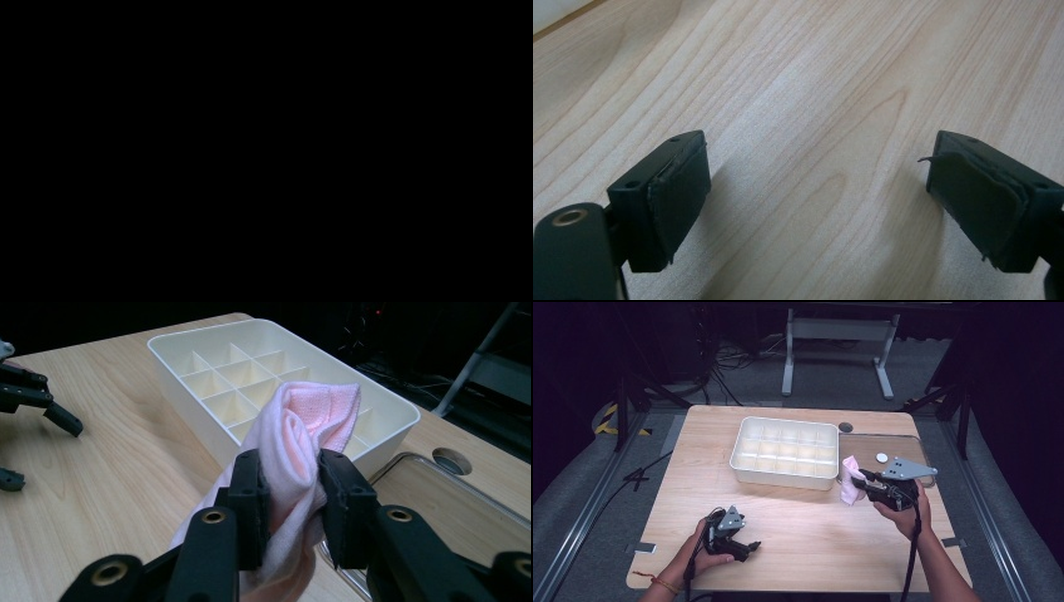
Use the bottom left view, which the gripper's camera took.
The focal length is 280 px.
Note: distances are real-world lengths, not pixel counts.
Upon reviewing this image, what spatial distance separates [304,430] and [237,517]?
4.1 cm

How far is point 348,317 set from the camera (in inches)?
64.12

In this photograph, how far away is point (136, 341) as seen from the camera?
50.7cm

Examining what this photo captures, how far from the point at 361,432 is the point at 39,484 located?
36.7 centimetres

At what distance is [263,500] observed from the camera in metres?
0.079

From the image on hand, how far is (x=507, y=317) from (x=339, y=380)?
1345mm

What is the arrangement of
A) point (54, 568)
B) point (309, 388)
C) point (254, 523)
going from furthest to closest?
point (54, 568) > point (309, 388) > point (254, 523)

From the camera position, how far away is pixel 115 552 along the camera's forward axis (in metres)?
0.234

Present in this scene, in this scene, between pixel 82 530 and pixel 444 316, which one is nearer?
pixel 82 530

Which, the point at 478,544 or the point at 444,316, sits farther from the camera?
the point at 444,316

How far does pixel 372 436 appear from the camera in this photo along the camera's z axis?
0.351 metres

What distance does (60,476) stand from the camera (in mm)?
284

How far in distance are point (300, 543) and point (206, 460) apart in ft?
0.801

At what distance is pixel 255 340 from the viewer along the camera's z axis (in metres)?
0.445

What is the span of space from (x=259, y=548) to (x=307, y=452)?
1.39 inches

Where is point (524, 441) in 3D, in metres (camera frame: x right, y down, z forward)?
(1.393, -0.054, 1.474)

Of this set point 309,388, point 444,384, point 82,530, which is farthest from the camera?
point 444,384

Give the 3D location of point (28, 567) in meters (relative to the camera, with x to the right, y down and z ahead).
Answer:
(-0.190, 0.093, 0.220)

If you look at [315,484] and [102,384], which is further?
[102,384]

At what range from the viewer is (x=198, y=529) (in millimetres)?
63

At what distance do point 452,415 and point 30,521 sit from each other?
6.204 ft

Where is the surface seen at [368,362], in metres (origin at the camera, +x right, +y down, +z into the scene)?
(0.729, -0.639, 1.951)

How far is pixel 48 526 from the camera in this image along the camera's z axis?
0.803ft
